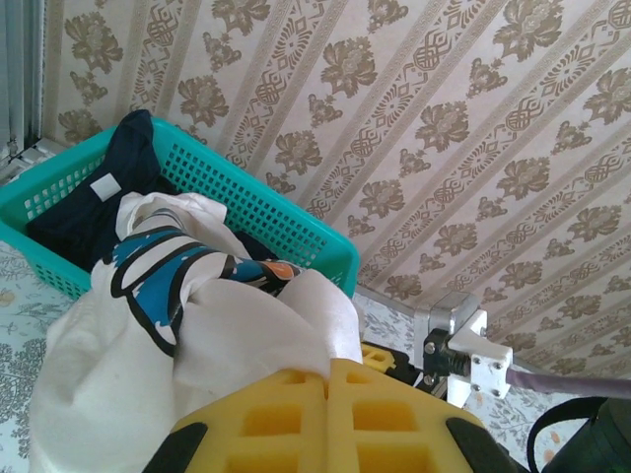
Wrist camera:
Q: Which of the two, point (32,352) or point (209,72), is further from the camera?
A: point (209,72)
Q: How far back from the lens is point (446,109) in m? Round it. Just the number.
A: 0.47
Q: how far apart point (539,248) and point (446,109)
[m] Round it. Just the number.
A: 0.29
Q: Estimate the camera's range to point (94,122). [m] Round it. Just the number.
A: 0.54
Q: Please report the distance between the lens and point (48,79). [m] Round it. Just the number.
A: 0.50
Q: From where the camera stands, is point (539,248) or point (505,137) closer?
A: point (505,137)
